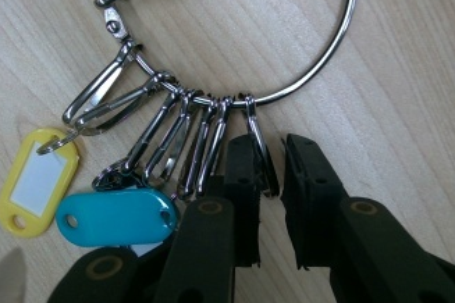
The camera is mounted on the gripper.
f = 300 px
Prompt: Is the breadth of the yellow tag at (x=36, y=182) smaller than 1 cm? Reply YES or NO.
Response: NO.

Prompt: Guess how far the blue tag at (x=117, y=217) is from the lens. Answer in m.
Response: Approximately 0.110 m.

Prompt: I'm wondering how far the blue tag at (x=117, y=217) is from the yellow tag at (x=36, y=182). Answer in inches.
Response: I get 1.3 in.

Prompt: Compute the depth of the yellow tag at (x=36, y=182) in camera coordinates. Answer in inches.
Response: It's about 4.4 in away.

